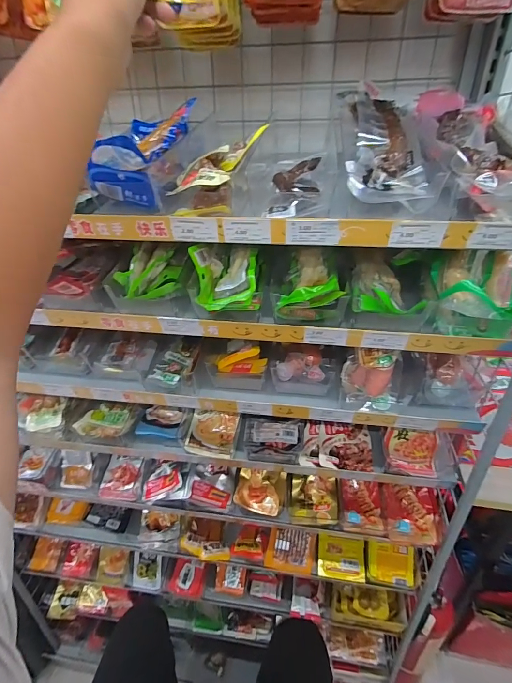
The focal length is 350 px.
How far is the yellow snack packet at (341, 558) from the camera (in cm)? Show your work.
Endpoints: (341, 536), (341, 581)
Actual size ≈ 9.2 cm
Apparent size = 581 - 536 = 45 px
Depth = focal length · actual size / apparent size = 350 · 9.2 / 45 = 71.6 cm
